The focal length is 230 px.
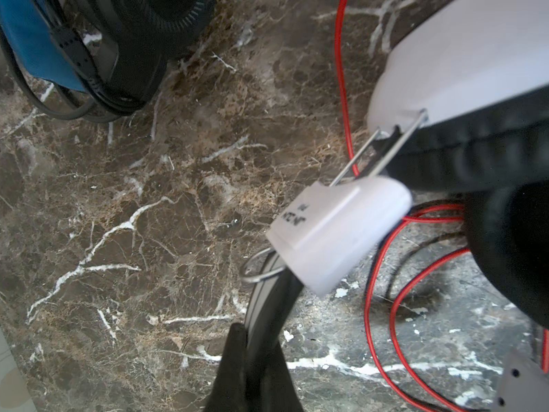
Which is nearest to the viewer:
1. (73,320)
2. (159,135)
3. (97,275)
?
(159,135)

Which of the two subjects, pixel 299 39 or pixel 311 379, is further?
pixel 311 379

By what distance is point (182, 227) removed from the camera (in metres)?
0.217

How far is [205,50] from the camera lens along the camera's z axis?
0.186 meters

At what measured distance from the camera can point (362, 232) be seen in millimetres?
60

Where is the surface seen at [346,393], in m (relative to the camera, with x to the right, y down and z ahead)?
(0.062, 0.155, 0.211)

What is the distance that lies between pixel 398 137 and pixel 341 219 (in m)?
0.040

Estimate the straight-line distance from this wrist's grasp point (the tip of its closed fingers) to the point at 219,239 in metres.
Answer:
0.126

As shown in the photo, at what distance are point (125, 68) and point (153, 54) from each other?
0.071ft

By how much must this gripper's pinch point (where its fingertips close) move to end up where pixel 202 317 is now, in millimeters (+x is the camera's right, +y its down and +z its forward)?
(-64, 55, 135)

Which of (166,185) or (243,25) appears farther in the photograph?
(166,185)

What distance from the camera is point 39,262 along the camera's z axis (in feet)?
0.880

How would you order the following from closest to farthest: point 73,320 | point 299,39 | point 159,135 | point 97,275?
point 299,39, point 159,135, point 97,275, point 73,320

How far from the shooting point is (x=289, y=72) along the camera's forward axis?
0.177m

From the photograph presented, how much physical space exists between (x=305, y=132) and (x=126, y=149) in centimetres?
17.5

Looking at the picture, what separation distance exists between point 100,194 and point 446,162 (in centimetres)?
28.7

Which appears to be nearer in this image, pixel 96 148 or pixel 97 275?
pixel 96 148

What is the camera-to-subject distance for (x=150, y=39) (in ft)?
0.470

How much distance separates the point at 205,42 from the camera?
18.5 cm

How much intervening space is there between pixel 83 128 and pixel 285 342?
0.941 feet

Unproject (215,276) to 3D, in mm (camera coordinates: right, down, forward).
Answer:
(-58, 64, 218)

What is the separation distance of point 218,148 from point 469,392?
0.265 meters

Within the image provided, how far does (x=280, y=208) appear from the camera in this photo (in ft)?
0.639

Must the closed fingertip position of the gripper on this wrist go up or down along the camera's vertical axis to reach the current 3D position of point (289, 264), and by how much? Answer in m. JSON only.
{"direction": "up", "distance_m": 0.036}

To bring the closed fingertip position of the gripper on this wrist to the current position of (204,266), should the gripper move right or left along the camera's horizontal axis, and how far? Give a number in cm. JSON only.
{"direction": "left", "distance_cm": 5.8}

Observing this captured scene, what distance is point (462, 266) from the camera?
177 mm

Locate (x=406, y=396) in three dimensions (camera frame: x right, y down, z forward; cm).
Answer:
(10.5, 14.3, 19.8)
